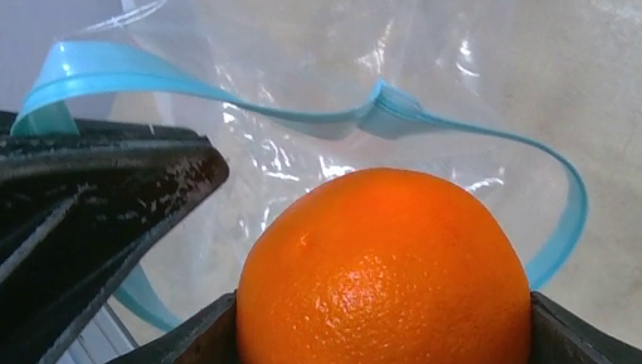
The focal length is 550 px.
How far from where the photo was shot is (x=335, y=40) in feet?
1.133

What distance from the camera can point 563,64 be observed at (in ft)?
0.844

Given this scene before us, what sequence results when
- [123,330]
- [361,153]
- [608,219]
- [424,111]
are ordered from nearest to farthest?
[608,219]
[424,111]
[361,153]
[123,330]

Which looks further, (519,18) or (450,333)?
(519,18)

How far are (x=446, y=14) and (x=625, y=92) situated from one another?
0.107m

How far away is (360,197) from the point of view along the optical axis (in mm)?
127

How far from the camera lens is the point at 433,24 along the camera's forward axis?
303 mm

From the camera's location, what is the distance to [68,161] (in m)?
0.117

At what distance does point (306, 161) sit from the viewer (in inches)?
14.10

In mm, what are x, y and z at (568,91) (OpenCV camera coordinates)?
(120, -44, 254)

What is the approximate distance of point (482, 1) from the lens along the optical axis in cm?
28.9

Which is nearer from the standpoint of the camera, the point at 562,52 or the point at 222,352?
the point at 222,352

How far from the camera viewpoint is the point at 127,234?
0.445ft

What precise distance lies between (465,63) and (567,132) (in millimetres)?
69

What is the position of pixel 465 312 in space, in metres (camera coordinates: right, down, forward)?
(0.031, 0.028, 0.112)

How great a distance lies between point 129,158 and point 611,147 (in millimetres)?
208

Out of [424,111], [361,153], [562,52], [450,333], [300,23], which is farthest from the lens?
[300,23]

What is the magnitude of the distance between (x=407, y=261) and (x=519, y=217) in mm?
169

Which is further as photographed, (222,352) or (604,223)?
(604,223)

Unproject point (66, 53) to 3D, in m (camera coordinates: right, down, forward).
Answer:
(-0.049, -0.025, 0.114)

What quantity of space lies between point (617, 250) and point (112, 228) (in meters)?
0.207

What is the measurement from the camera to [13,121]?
0.405 feet

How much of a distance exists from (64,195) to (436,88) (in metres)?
0.220
